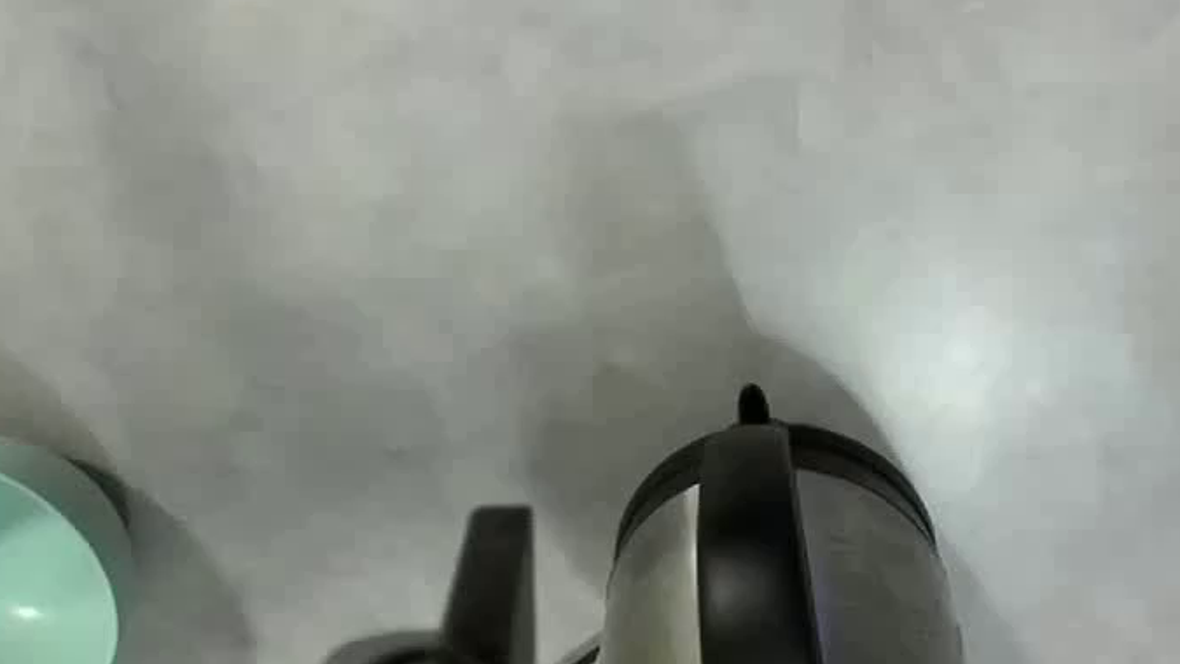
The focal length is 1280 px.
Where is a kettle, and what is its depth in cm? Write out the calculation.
Pixel: (876, 631)
Edge pixels: (608, 596), (959, 631)
Apparent span = sqrt((959 - 608)^2 + (631 - 596)^2) = 353 px
Actual span: about 14.6 cm
Distance from the camera = focal length * actual span / apparent span = 1280 * 14.6 / 353 = 52.9 cm
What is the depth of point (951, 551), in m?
0.64
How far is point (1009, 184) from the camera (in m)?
0.56
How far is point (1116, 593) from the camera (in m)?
0.64
